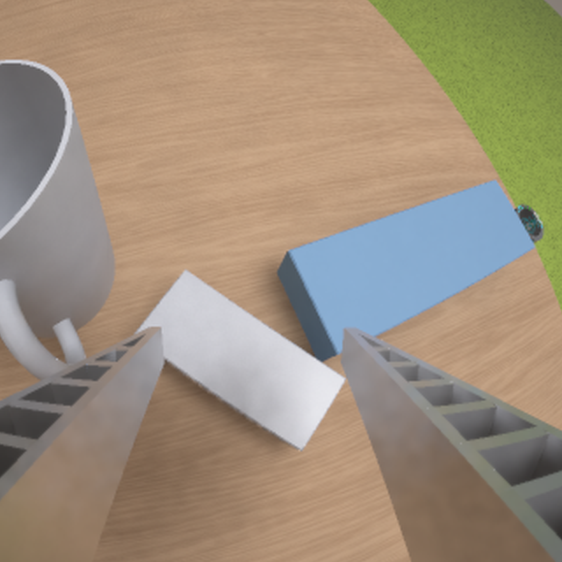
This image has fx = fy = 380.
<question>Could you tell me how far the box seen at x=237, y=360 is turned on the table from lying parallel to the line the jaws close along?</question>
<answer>Around 34°</answer>
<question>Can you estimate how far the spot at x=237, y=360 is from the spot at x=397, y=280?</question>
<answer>Around 0.093 m</answer>
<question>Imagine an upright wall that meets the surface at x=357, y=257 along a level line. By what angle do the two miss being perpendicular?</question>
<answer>Around 0°</answer>
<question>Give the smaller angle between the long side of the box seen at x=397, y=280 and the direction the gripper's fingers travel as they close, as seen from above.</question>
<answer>Around 23°</answer>
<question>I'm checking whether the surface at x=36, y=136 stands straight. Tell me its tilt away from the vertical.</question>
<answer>Around 4°</answer>
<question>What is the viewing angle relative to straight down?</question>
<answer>Around 23°</answer>
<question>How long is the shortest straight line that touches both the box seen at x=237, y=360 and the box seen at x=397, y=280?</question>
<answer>Around 0.005 m</answer>
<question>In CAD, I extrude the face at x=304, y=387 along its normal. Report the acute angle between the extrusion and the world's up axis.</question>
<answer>Around 0°</answer>
